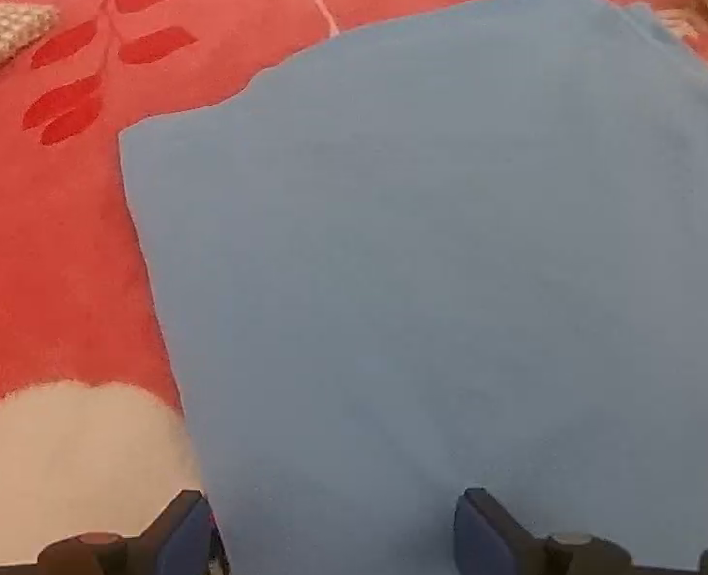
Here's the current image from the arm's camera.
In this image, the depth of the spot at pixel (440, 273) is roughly 8.4 inches.
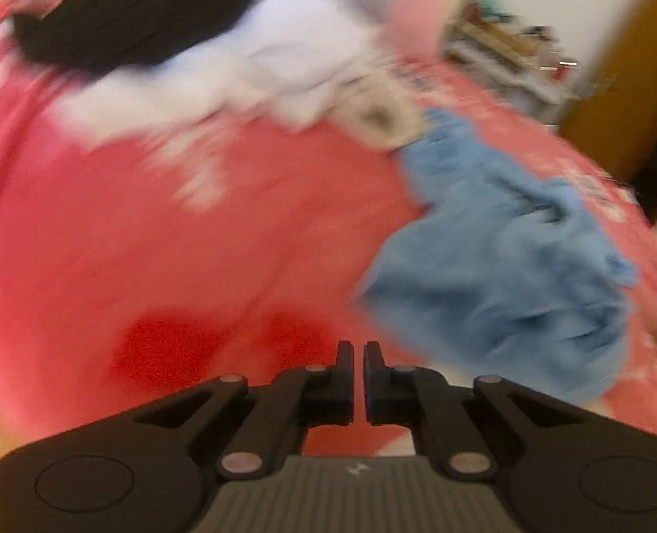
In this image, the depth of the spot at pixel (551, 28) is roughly 72.9 inches.
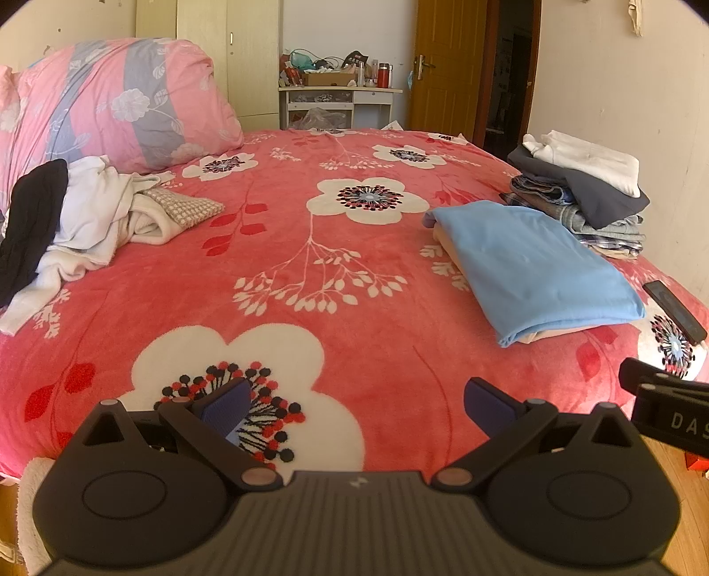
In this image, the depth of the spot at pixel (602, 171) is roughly 17.1 inches.
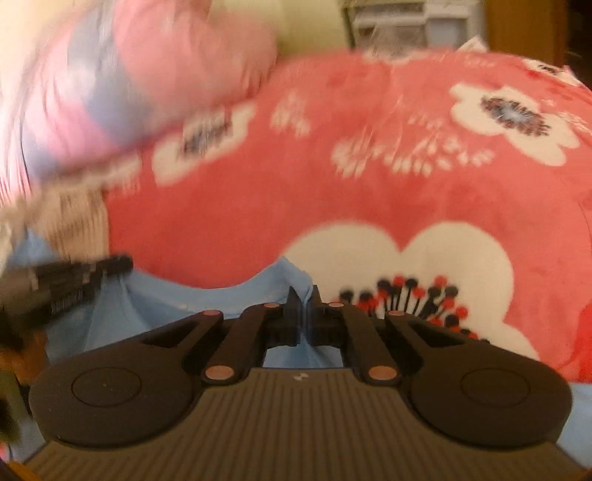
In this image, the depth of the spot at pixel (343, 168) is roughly 12.0 inches.
